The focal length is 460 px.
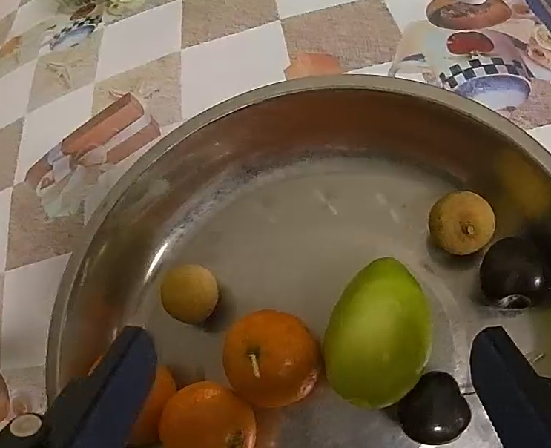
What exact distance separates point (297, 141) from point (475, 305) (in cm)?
10.9

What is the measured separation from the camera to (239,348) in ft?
0.529

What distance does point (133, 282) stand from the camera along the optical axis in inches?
8.17

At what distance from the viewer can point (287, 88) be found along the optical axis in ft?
0.649

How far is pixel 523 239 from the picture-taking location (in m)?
0.157

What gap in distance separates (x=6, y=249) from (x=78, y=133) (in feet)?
0.290

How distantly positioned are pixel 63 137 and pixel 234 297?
16.9 cm

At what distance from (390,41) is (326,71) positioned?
0.041 meters

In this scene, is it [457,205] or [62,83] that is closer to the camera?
[457,205]

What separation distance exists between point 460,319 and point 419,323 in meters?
0.037

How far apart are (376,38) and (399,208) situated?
10.8 centimetres

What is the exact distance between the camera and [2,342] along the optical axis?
0.228 m

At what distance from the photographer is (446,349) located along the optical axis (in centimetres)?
16.7

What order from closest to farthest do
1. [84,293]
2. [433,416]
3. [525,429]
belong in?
1. [525,429]
2. [433,416]
3. [84,293]

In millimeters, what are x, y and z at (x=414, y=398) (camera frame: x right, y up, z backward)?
(48, -62, -146)

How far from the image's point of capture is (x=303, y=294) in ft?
0.631

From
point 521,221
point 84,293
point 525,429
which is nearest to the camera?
point 525,429

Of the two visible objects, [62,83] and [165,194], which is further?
[62,83]

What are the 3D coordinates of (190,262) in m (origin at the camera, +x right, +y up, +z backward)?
(-0.040, -0.018, -0.211)

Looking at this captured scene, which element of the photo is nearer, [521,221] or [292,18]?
[521,221]

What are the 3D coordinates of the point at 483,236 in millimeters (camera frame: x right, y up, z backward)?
(80, -5, -163)

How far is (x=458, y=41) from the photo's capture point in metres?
0.223

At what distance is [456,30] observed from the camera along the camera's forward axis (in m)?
0.227
